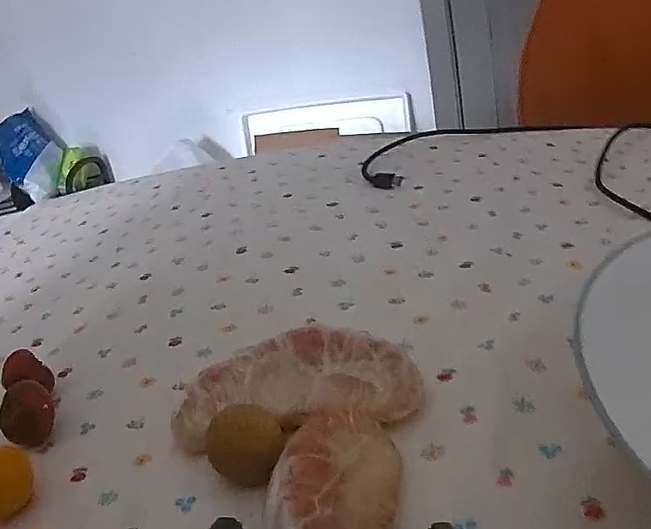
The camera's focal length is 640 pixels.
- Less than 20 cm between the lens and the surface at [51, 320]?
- no
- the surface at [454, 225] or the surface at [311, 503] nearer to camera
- the surface at [311, 503]
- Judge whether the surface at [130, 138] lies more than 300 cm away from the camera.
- no
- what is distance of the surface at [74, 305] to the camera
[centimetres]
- 34.8 cm
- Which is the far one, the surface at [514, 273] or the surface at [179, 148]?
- the surface at [179, 148]
